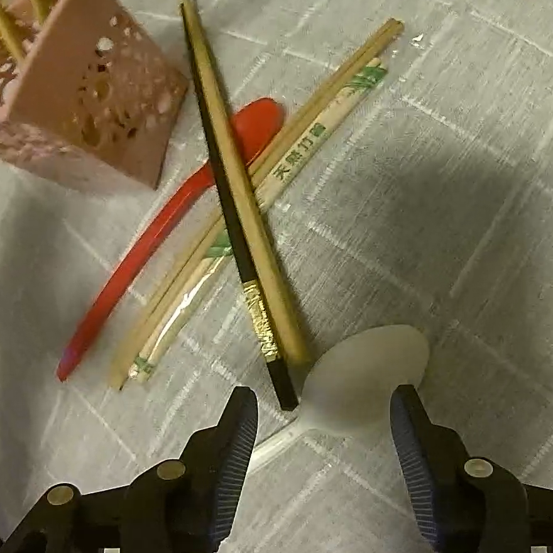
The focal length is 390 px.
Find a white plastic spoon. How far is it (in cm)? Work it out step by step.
Pixel: (349, 387)
Edge pixels: (306, 378), (366, 431)
Apparent size = √((366 - 306)² + (431 - 378)²) = 80 px
Physical size ≈ 3.2 cm
Distance = focal length · physical size / apparent size = 390 · 3.2 / 80 = 15.6 cm
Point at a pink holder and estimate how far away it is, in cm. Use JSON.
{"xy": [88, 112], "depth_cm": 12.0}
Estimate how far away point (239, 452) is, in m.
0.094
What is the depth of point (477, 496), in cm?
6.9
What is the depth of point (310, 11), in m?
0.171
